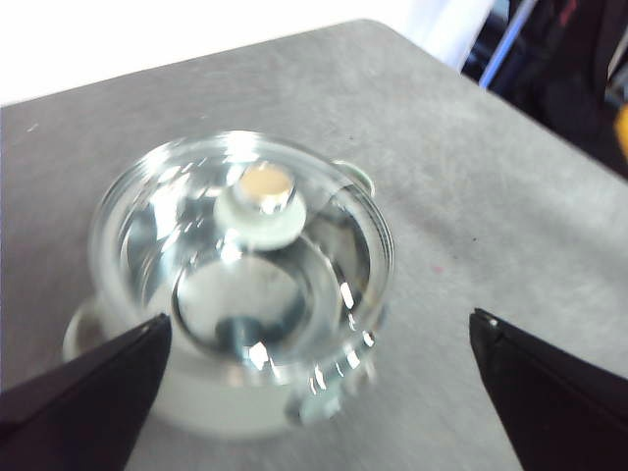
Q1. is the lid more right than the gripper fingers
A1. No

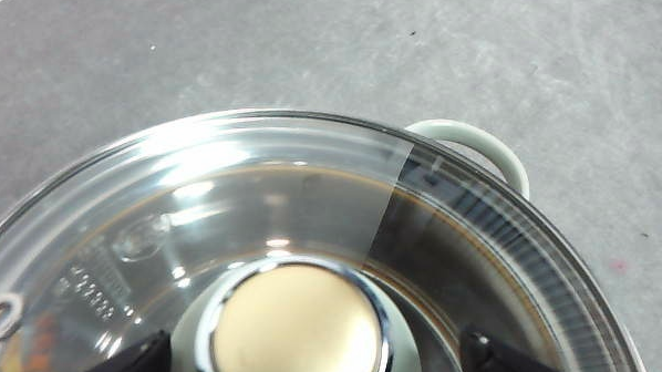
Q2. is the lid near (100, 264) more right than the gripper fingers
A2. No

